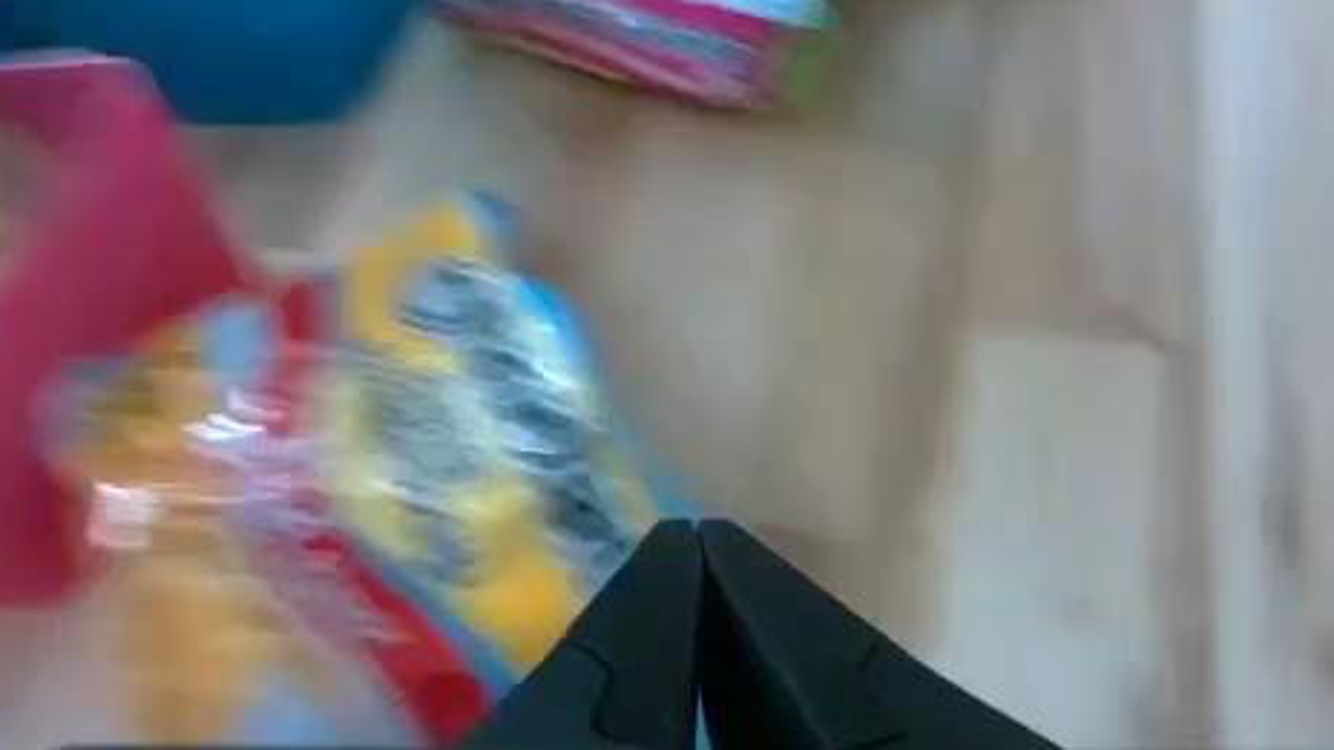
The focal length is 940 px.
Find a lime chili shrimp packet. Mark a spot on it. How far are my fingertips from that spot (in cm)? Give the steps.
Where the fingertips would meet: at (705, 567), depth ≈ 11.0 cm
Lime chili shrimp packet: at (346, 452), depth ≈ 16.6 cm
Ahead = object depth - fingertip depth = 16.6 - 11.0 = 5.6 cm
Right of the fingertips ≈ -5.9 cm
Down from the fingertips ≈ -1.1 cm
Straight-line distance = √(ahead² + right² + down²) = √(5.6² + (-5.9)² + (-1.1)²) = 8.2 cm
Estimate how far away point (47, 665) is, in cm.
20.7
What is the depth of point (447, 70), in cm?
28.5
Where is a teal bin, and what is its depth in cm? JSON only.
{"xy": [257, 12], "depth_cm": 26.3}
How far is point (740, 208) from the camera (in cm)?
22.0
